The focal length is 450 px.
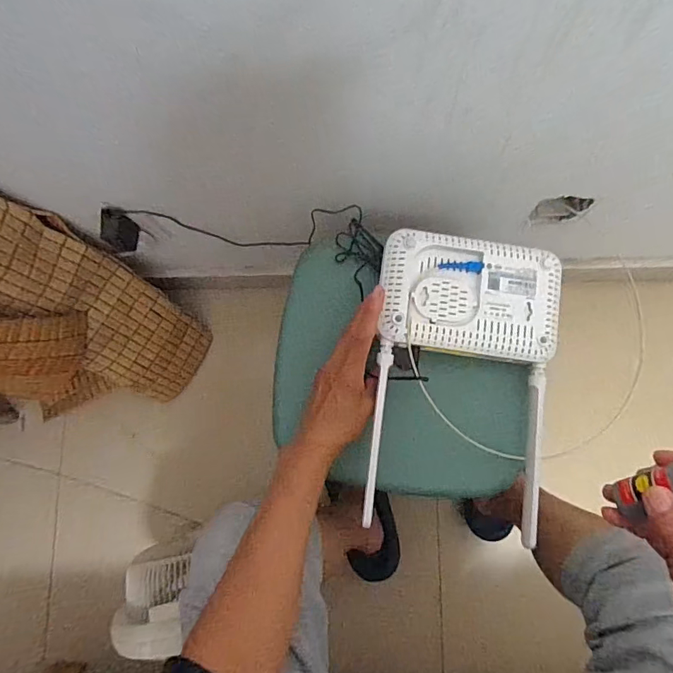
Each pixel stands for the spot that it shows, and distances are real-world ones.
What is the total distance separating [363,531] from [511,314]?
0.49 m

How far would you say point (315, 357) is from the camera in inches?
19.82

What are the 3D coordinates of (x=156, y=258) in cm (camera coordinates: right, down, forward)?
(-30.8, -13.3, 76.9)

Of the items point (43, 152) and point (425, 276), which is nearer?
point (425, 276)

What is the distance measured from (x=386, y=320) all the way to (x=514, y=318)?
0.13m

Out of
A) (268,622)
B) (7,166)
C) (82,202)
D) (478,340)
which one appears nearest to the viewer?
(268,622)

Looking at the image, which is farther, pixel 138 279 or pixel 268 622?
pixel 138 279

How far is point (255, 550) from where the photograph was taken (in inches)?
14.20

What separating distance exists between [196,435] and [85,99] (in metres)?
0.66

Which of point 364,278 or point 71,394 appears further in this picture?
point 71,394

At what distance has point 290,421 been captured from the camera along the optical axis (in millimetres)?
492

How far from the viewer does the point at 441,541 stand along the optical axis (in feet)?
2.91

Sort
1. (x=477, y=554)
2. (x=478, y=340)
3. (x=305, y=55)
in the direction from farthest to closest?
(x=477, y=554) > (x=305, y=55) > (x=478, y=340)

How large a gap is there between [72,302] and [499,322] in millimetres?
635

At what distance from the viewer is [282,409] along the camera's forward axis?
0.49 m

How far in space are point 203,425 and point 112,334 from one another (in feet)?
1.00

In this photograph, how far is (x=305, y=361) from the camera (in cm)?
50.4

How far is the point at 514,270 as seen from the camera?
451mm

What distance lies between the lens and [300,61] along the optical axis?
73.1cm

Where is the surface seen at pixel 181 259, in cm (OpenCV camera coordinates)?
(-27.8, -13.8, 80.6)

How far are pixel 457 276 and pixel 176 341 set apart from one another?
0.64 m

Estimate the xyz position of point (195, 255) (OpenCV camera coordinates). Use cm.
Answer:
(-25.5, -14.7, 81.2)

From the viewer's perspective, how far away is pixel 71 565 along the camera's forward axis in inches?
36.89
